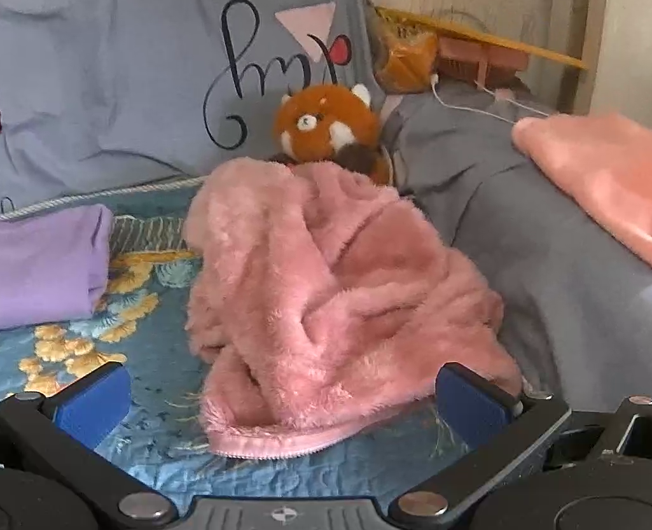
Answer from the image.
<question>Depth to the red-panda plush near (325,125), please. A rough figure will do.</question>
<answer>63 cm</answer>
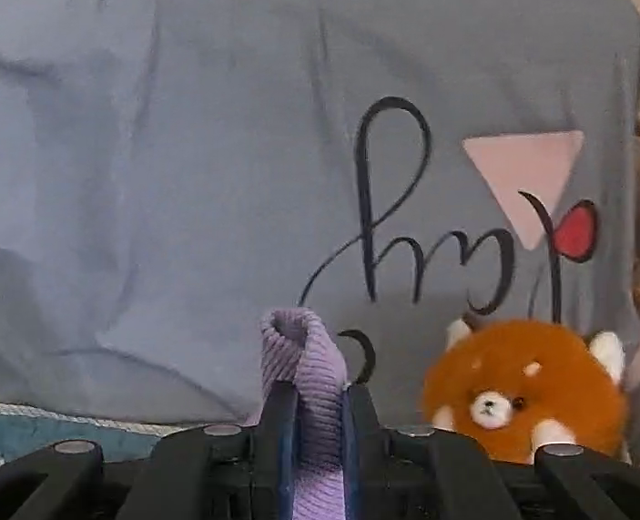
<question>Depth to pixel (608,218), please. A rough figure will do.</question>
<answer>53 cm</answer>
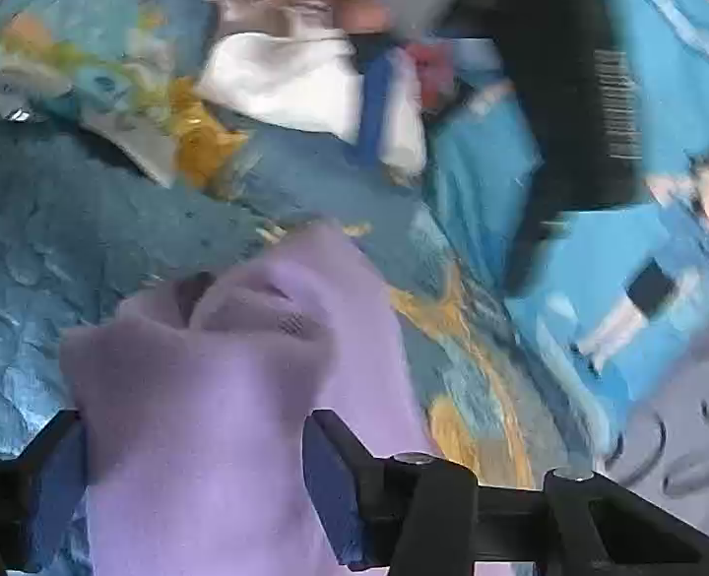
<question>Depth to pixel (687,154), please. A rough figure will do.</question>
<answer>60 cm</answer>
